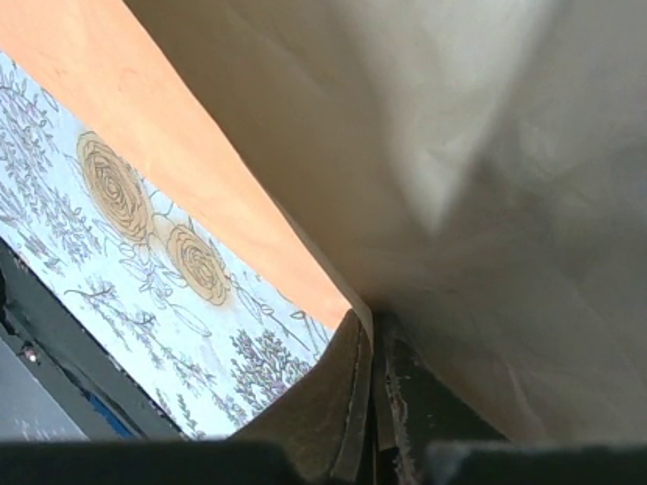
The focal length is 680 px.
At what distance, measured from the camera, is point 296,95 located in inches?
5.28

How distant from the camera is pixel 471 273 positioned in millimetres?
124

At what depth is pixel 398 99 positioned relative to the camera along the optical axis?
11.6 cm

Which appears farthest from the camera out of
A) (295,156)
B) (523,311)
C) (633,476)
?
(295,156)

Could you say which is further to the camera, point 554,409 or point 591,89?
point 554,409

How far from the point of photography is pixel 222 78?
0.486 feet

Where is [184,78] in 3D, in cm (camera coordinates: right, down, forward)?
(-3.1, -3.7, 15.7)

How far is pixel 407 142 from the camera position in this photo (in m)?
0.119

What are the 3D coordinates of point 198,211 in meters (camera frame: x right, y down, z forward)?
(-0.032, -0.008, 0.180)

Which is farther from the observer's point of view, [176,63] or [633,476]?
[176,63]

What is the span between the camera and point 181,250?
0.208m

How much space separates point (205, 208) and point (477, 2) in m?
0.099

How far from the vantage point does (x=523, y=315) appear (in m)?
0.120

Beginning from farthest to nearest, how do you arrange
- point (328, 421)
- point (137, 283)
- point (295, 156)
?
point (137, 283)
point (295, 156)
point (328, 421)

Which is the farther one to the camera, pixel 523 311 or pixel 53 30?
pixel 53 30

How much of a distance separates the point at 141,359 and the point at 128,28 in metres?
0.160

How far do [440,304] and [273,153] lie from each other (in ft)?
0.160

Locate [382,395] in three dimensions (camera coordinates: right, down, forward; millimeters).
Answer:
(9, 22, 97)

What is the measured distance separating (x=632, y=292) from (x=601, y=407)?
1.07 inches

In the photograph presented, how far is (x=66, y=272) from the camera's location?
298 mm

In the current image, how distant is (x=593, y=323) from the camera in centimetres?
10.9

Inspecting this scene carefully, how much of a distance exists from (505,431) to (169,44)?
0.113 meters
